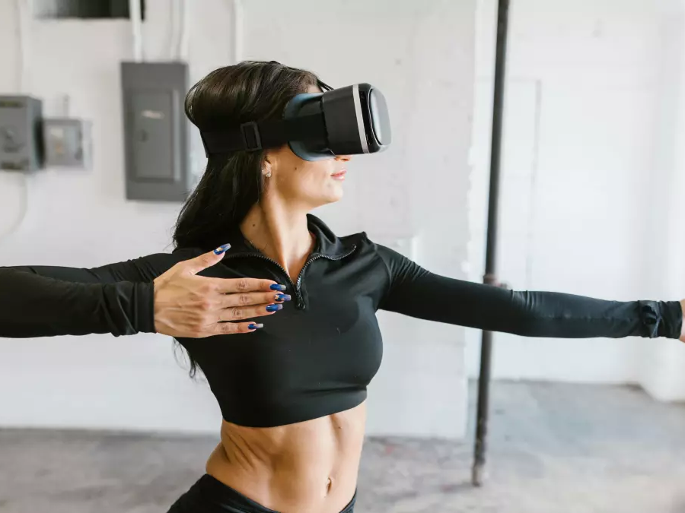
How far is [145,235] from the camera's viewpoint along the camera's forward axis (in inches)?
104

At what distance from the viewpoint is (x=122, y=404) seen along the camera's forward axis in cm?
276

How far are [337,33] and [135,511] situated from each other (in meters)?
2.04

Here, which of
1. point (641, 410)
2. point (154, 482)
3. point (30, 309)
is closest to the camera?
point (30, 309)

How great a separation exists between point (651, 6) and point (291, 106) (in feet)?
9.10

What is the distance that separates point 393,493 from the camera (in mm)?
2251

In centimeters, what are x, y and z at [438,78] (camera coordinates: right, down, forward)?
(41, -75, 242)

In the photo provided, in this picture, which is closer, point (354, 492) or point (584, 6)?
point (354, 492)

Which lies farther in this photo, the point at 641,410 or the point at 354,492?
the point at 641,410

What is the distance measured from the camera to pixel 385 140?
1.14 m

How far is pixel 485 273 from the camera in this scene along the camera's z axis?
2.27 meters

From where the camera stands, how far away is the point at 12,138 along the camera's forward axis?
253cm

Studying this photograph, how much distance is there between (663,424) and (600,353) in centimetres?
62

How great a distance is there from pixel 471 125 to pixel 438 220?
0.43 meters

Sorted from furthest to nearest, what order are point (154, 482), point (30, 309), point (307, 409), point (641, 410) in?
1. point (641, 410)
2. point (154, 482)
3. point (307, 409)
4. point (30, 309)

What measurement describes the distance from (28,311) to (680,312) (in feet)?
4.24

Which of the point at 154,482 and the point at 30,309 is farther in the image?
the point at 154,482

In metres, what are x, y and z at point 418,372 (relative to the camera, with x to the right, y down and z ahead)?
(0.34, 0.52, 2.59)

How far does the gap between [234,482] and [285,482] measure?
0.33 ft

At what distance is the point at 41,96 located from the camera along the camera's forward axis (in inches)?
103

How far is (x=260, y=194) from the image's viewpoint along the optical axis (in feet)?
3.87

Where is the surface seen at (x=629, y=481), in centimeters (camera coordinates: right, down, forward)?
(116, 92, 227)

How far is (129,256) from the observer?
2669 mm
